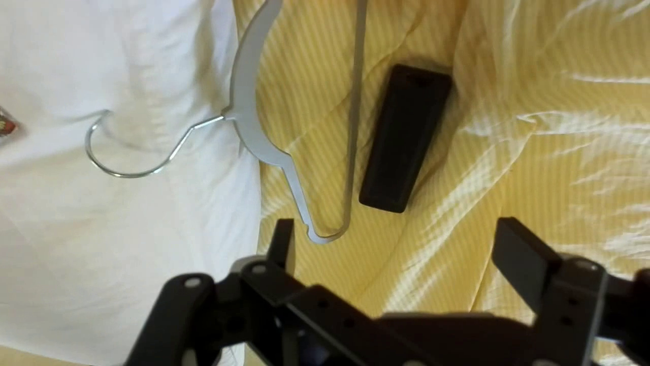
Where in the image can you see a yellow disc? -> Not in view.
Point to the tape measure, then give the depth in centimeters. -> No tape measure visible.
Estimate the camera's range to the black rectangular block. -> 37.0 cm.
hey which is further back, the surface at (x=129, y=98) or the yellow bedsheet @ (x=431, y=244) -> The yellow bedsheet @ (x=431, y=244).
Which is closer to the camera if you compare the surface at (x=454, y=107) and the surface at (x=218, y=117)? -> The surface at (x=218, y=117).
